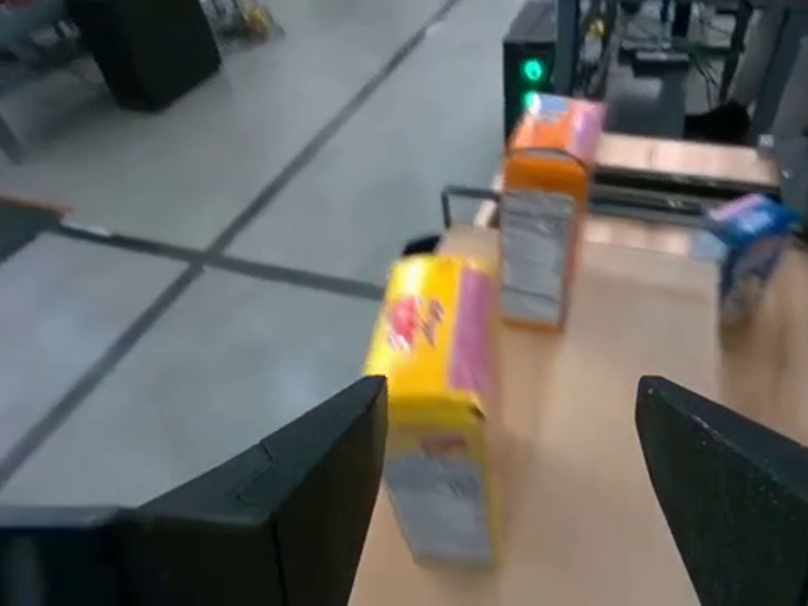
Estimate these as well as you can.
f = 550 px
Prompt: Compared with the jaws, is the box @ 438,322 on the left or the right? Reply in plain English.
Response: The lateral correction needed for the box @ 438,322 is to the left.

Prompt: Give the along-axis distance from the fingertip plane to the box @ 438,322. Reply in plain English.
Response: The forward offset of the box @ 438,322 from the gripper's fingertips along the tool axis is 7.2 cm.

